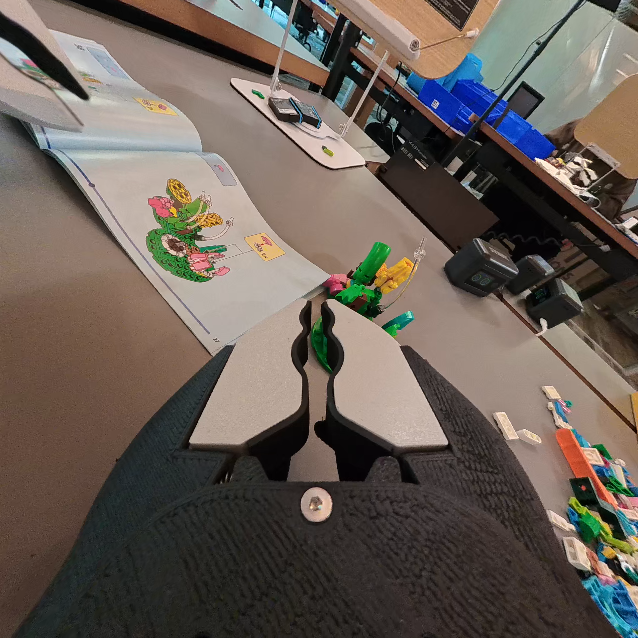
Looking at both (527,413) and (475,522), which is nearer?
(475,522)

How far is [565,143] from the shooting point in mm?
1664

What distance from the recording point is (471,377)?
0.911 ft

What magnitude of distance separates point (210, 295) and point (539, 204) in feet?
5.600

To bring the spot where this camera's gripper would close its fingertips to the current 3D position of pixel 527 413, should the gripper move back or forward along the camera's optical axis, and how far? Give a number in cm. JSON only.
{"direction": "forward", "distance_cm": 14.6}

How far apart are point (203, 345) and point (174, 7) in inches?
21.49

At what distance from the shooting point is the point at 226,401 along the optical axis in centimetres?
7.5

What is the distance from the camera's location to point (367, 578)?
41mm

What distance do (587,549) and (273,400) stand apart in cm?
29.6

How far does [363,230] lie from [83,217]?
0.283 meters

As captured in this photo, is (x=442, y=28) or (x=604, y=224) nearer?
(x=442, y=28)

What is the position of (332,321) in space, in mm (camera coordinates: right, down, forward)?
(6, 1, 109)

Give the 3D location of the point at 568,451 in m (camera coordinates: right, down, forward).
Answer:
(0.256, 0.137, 0.275)

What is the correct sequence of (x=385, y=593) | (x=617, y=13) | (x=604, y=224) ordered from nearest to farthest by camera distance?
1. (x=385, y=593)
2. (x=604, y=224)
3. (x=617, y=13)

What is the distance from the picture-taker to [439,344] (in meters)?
0.285

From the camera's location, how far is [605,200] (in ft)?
5.122

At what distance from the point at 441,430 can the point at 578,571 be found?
261 mm

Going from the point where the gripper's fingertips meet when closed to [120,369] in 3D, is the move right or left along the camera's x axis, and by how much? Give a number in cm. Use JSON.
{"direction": "left", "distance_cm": 10.0}

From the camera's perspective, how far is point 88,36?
304 mm

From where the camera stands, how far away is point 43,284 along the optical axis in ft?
0.462

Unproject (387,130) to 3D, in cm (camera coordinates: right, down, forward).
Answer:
(53.5, -147.6, 209.9)

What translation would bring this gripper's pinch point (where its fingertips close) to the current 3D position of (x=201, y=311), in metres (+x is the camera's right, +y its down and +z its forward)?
(-0.076, 0.003, 0.030)

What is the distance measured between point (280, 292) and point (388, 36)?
408 mm

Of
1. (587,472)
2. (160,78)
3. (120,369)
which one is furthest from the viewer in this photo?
(160,78)

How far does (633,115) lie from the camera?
1.039 metres

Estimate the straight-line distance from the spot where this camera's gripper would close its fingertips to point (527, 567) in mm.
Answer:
117
